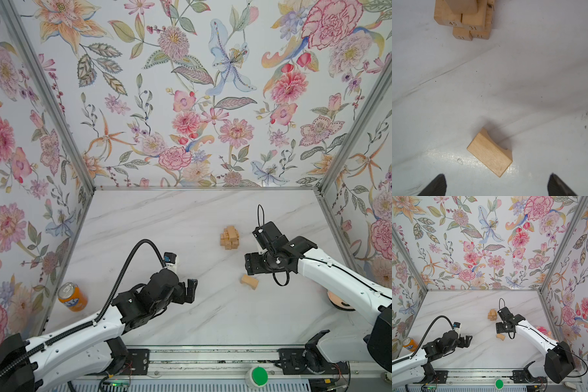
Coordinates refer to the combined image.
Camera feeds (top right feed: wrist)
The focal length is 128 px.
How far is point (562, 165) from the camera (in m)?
0.20
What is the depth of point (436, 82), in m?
0.20
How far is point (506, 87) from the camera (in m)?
0.19
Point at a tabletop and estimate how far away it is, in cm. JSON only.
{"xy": [585, 83], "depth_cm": 18.4}
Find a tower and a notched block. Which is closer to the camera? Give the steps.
Tower: pixel (462, 19), depth ~ 14.9 cm
Notched block: pixel (489, 152), depth ~ 17.3 cm
Depths: 14.9 < 17.3
Closer to the camera: tower
